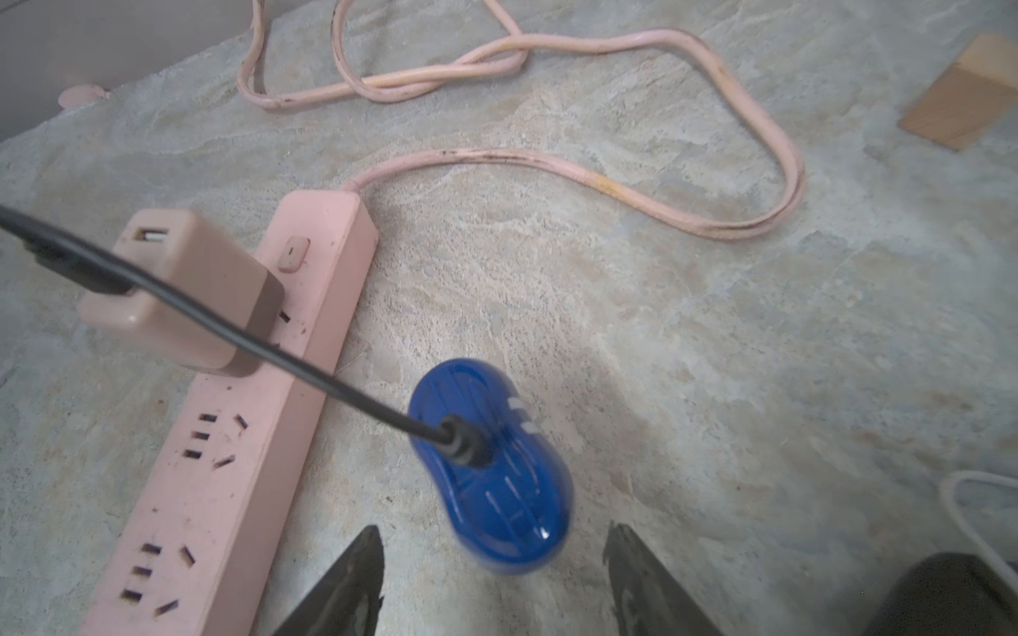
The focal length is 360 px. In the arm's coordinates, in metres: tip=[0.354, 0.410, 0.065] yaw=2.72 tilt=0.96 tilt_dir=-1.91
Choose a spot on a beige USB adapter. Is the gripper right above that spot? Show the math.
Beige USB adapter: pixel (218, 272)
Going straight down, the gripper lands at: (495, 541)
Gap right in the picture ≈ -0.097 m
Gap up in the picture ≈ 0.077 m
Picture right, in the arm's axes = (cos(yaw), sin(yaw)) = (cos(2.72), sin(2.72)) = (-0.912, 0.409)
Picture up, in the arm's axes = (-sin(yaw), cos(yaw)) = (-0.409, -0.912)
Move = gap right · picture right + gap up · picture up = -0.097 · (-0.912, 0.409) + 0.077 · (-0.409, -0.912) = (0.057, -0.110) m
New position = tip + move = (0.354, 0.410) + (0.057, -0.110) = (0.411, 0.300) m
Length of the move = √(0.057² + (-0.110)²) = 0.124 m
Lined up (within 0.02 m)? 0.124 ≥ 0.02, so no
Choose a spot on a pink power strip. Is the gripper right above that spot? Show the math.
Pink power strip: pixel (231, 452)
Going straight down, the gripper lands at: (495, 541)
Gap right in the picture ≈ -0.099 m
Gap up in the picture ≈ 0.026 m
Picture right, in the arm's axes = (cos(yaw), sin(yaw)) = (cos(2.72), sin(2.72)) = (-0.912, 0.409)
Picture up, in the arm's axes = (-sin(yaw), cos(yaw)) = (-0.409, -0.912)
Move = gap right · picture right + gap up · picture up = -0.099 · (-0.912, 0.409) + 0.026 · (-0.409, -0.912) = (0.080, -0.064) m
New position = tip + move = (0.354, 0.410) + (0.080, -0.064) = (0.434, 0.346) m
Length of the move = √(0.080² + (-0.064)²) = 0.102 m
Lined up (within 0.02 m)? 0.102 ≥ 0.02, so no
